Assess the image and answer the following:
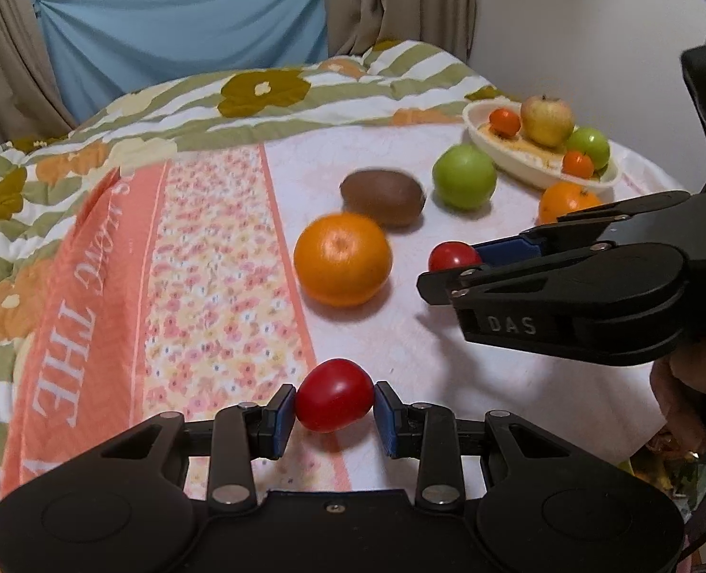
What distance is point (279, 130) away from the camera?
74.6cm

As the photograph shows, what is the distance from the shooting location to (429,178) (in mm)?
319

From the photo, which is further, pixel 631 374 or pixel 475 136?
pixel 475 136

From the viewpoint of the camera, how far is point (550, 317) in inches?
3.54

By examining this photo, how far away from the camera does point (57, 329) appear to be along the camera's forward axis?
149 millimetres

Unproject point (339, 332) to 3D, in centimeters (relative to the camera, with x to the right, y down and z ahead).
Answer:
(-0.8, 2.7, 20.9)

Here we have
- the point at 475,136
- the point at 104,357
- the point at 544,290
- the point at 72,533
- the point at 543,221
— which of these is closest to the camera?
the point at 72,533

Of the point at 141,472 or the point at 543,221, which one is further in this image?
the point at 543,221

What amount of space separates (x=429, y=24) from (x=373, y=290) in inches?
59.25

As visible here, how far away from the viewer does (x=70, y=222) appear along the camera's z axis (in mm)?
591

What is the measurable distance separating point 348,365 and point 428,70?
1.17 m

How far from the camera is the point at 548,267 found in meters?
0.11

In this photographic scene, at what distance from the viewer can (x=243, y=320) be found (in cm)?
21.4

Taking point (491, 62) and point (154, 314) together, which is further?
point (491, 62)

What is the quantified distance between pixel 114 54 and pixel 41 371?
151.0cm

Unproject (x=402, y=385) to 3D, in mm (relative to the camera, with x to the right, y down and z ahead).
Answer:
(27, 53, 188)

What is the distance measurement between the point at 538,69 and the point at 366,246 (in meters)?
1.29

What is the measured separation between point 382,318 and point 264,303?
0.07m

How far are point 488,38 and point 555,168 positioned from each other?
1245mm

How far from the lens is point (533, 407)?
176mm

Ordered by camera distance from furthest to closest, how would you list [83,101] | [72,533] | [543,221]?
[83,101] > [543,221] > [72,533]

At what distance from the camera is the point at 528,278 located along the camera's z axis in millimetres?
107

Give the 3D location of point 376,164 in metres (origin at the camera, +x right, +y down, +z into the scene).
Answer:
(0.024, -0.120, 0.332)
